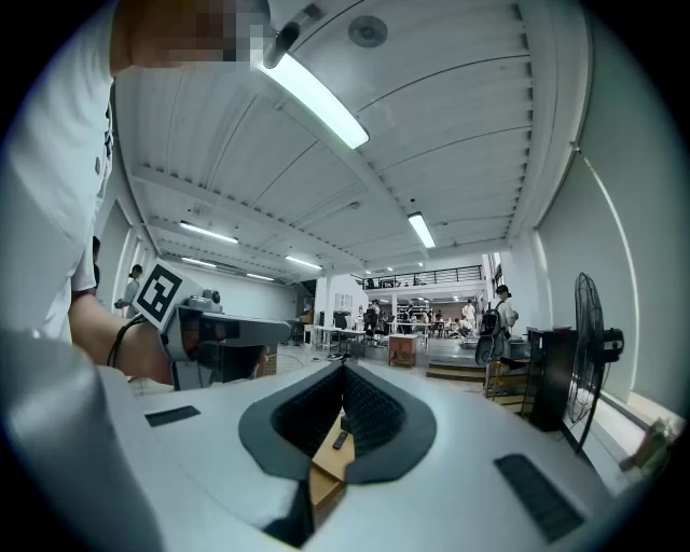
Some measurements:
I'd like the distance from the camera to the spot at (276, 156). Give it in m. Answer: 1.520 m
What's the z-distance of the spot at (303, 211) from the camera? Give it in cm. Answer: 261.1 cm
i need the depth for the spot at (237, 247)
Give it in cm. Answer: 388.0 cm
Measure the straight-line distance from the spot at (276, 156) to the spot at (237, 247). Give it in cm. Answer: 321.6 cm
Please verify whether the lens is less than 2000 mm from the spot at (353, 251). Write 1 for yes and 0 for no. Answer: 0
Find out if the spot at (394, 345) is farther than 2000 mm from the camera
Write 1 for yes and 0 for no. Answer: 1
